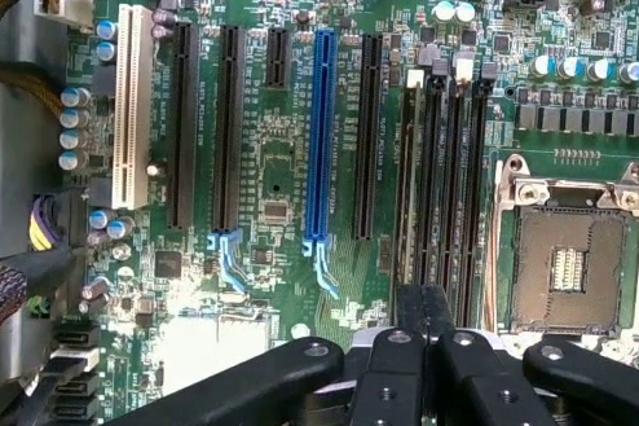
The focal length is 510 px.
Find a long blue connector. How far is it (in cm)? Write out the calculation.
Location: (322, 136)
Edge pixels: (315, 244), (326, 30)
Apparent size = √((326 - 315)² + (244 - 30)²) = 214 px
Physical size ≈ 9.2 cm
Distance = focal length · physical size / apparent size = 510 · 9.2 / 214 = 21.9 cm
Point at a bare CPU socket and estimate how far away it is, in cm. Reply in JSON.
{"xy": [573, 266], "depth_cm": 23.2}
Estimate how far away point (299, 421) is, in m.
0.096
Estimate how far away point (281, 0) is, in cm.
22.4
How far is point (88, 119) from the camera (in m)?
0.222
